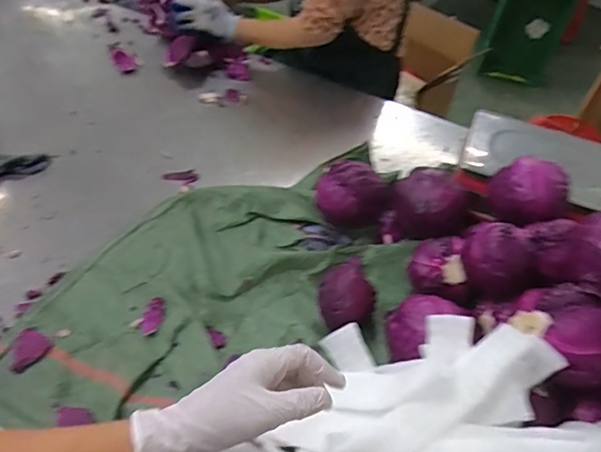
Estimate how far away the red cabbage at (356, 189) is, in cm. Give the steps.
Endpoints: (315, 193), (389, 193)
True size ≈ 13.7 cm
Size in the image = 389 − 315 = 74 px
Focal length ≈ 470 px
Distance = focal length × true size / size in the image = 470 × 13.7 / 74 = 87.0 cm
